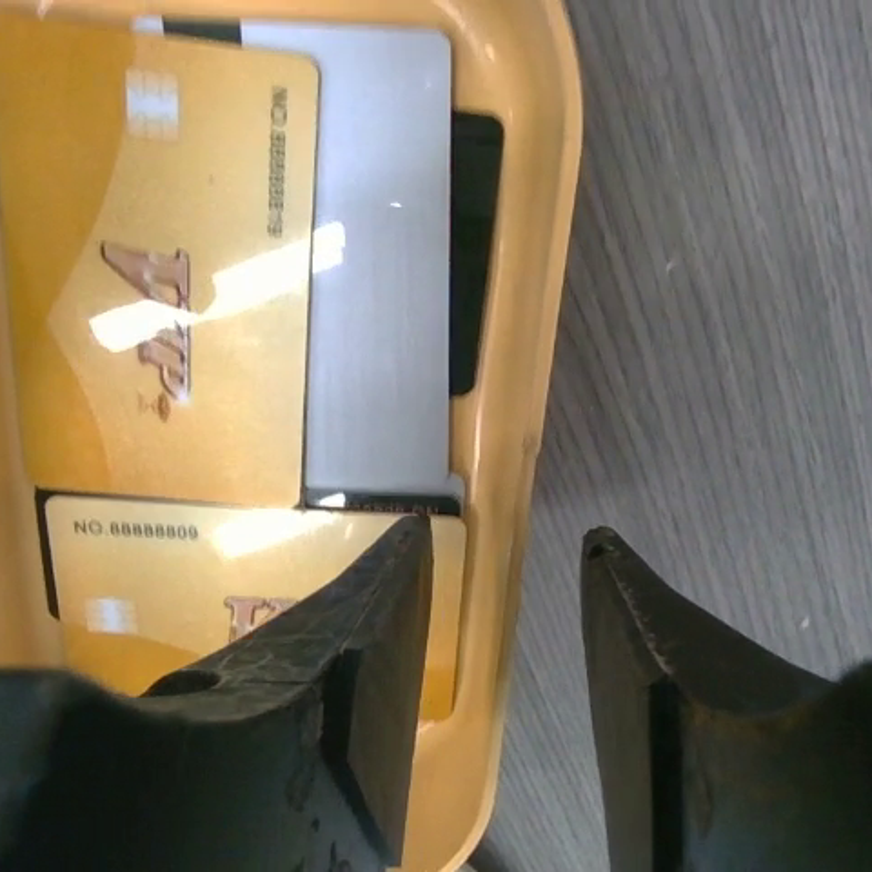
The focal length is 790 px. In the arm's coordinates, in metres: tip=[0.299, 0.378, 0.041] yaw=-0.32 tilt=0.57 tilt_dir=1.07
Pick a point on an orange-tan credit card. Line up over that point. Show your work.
Orange-tan credit card: at (151, 126)
Where the gripper would land: (501, 529)
Offset right in the picture ≈ -0.058 m
Offset up in the picture ≈ 0.074 m
Picture right, in the arm's axes = (cos(yaw), sin(yaw)) = (cos(-0.32), sin(-0.32)) = (0.949, -0.315)
Picture up, in the arm's axes = (-sin(yaw), cos(yaw)) = (0.315, 0.949)
Move = offset right · picture right + offset up · picture up = -0.058 · (0.949, -0.315) + 0.074 · (0.315, 0.949) = (-0.032, 0.088) m
Target = tip + move = (0.299, 0.378) + (-0.032, 0.088) = (0.267, 0.466) m
Length of the move = √((-0.032)² + 0.088²) = 0.094 m
Lined up already (within 0.02 m)? 0.094 ≥ 0.02, so no
